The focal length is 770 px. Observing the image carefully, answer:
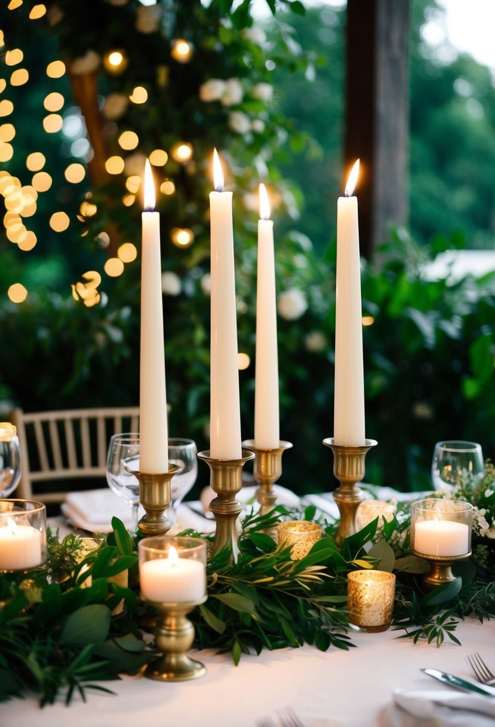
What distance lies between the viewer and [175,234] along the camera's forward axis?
2.78m

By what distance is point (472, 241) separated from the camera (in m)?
7.89

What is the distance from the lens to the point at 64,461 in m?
2.99

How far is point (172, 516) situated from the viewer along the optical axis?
1.33 m

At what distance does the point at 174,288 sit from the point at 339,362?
1745 millimetres

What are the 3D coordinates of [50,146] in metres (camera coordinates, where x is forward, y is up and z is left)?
(6.29, 1.77, 1.60)

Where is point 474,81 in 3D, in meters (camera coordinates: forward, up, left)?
(7.78, 2.84, -2.29)

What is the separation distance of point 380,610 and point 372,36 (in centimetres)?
239

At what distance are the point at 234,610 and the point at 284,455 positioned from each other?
2.08 m

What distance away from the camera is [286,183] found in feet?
10.8

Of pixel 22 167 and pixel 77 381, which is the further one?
pixel 22 167

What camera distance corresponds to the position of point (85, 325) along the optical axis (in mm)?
2744

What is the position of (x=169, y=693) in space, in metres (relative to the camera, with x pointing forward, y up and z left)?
(0.79, -0.34, 0.08)

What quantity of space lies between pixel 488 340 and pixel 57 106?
5.87 ft

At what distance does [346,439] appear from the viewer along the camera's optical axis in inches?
40.1

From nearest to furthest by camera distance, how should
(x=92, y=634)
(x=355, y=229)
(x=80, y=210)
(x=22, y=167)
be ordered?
(x=92, y=634) → (x=355, y=229) → (x=80, y=210) → (x=22, y=167)

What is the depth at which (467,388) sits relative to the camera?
7.92 ft

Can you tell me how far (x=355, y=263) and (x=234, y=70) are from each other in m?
1.97

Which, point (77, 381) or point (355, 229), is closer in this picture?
point (355, 229)

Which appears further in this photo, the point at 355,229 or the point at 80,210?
the point at 80,210

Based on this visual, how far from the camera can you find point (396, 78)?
287 cm

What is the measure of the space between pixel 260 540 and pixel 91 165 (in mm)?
2333

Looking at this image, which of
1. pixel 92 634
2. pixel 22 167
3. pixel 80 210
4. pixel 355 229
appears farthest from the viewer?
pixel 22 167
